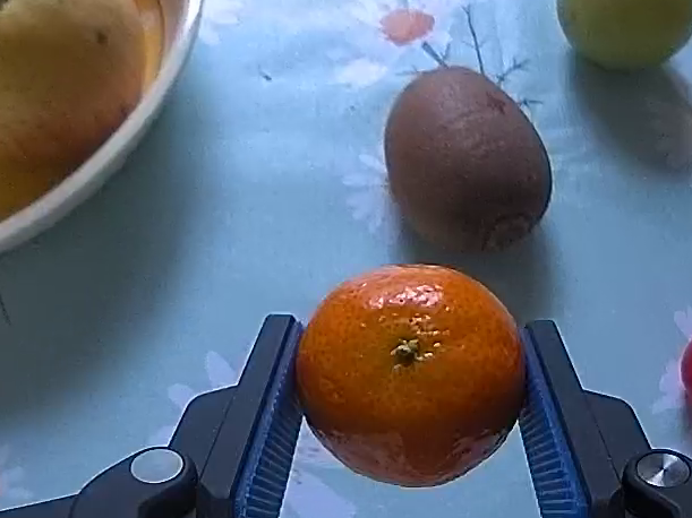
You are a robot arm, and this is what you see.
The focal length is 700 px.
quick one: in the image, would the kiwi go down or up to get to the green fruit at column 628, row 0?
up
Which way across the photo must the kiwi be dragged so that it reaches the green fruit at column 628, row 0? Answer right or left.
right
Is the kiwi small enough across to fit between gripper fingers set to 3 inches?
yep
